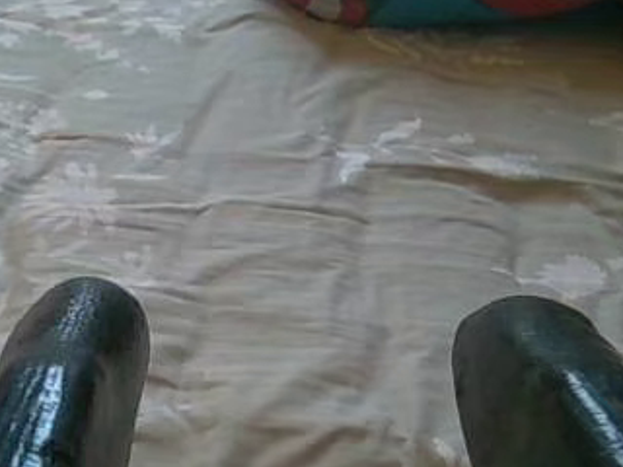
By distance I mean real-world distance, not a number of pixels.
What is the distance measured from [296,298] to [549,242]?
250 mm

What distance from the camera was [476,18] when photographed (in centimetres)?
93.6

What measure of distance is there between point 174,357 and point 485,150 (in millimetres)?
408

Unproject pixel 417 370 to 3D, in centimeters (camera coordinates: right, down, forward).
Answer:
(7.1, 9.4, 54.0)

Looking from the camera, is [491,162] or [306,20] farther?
[306,20]

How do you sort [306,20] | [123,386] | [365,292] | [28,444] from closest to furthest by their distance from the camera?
[28,444] → [123,386] → [365,292] → [306,20]

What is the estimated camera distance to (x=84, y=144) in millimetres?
669

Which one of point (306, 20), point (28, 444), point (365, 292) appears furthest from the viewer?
point (306, 20)

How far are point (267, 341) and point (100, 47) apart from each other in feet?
1.36

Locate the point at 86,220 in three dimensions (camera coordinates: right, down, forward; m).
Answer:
(-0.174, -0.010, 0.594)

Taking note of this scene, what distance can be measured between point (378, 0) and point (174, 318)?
498 millimetres

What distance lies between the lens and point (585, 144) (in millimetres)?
818

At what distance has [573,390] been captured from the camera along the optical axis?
77 mm

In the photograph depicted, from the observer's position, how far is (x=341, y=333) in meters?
0.56

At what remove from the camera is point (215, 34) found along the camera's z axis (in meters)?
0.86

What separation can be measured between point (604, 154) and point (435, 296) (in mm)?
310

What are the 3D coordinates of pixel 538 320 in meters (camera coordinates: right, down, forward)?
(0.026, 0.010, 0.091)

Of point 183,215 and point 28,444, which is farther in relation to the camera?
point 183,215

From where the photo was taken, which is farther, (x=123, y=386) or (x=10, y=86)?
(x=10, y=86)

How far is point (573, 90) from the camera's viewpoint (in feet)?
2.95

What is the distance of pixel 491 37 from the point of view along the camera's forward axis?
3.130 ft

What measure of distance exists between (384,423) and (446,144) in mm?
356

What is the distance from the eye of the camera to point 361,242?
642 mm
